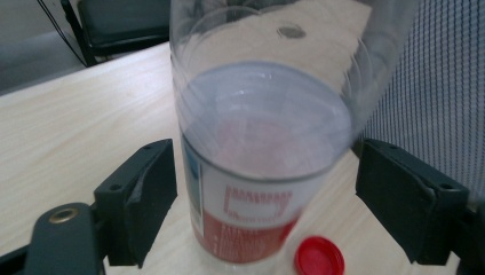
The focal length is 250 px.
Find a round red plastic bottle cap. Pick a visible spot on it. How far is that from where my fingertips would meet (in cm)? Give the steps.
Where the fingertips would meet: at (263, 154), depth ≈ 11.4 cm
Round red plastic bottle cap: at (318, 258), depth ≈ 17.7 cm
Forward = object depth - fingertip depth = 17.7 - 11.4 = 6.3 cm
Right of the fingertips ≈ 4.5 cm
Down from the fingertips ≈ 7.9 cm
Distance = √(forward² + right² + down²) = √(6.3² + 4.5² + 7.9²) = 11.1 cm
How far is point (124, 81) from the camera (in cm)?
29.5
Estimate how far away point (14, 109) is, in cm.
25.2
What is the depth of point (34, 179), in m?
0.203
